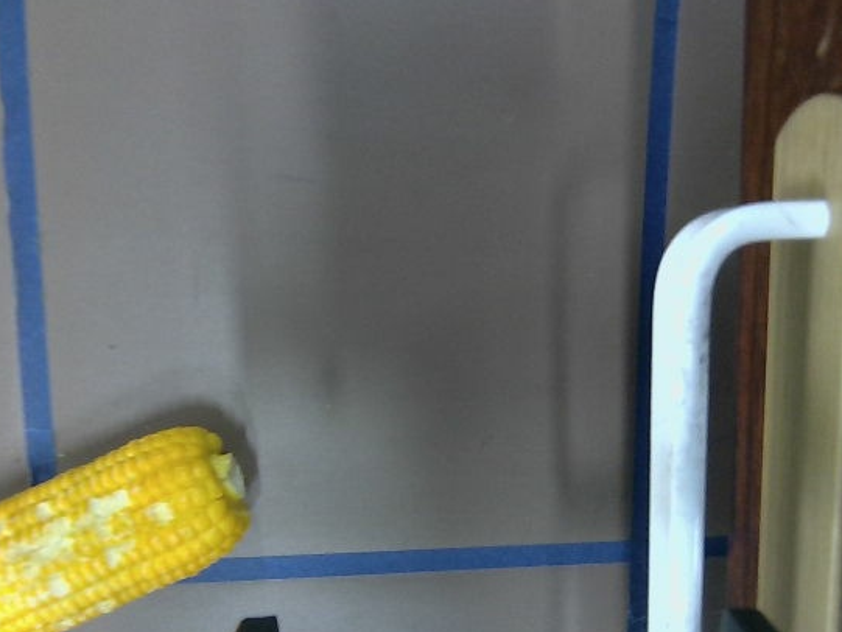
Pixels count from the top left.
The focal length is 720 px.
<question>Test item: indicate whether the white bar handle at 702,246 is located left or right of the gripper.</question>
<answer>Confirmed: right.</answer>
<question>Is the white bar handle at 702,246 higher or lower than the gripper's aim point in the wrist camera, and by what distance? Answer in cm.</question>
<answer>You need 8.3 cm up.</answer>
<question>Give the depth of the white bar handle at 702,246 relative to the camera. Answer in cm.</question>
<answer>Close to 14.2 cm.</answer>
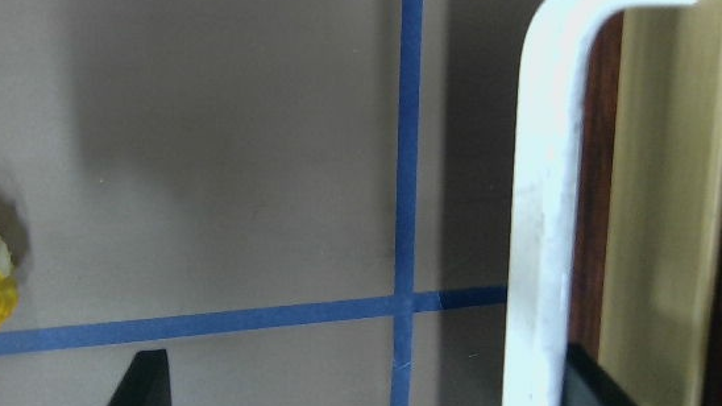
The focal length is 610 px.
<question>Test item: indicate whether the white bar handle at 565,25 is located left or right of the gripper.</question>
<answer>Confirmed: right.</answer>
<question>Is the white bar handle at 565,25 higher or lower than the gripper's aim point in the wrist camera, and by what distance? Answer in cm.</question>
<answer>You need 8.5 cm up.</answer>
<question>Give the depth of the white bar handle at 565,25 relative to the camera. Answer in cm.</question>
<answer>Close to 12.9 cm.</answer>
